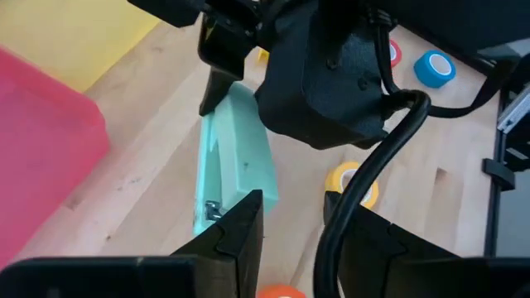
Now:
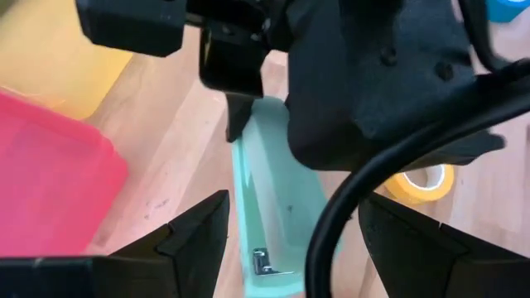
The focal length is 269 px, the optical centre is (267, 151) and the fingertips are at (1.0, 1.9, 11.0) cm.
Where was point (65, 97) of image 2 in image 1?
[63, 72]
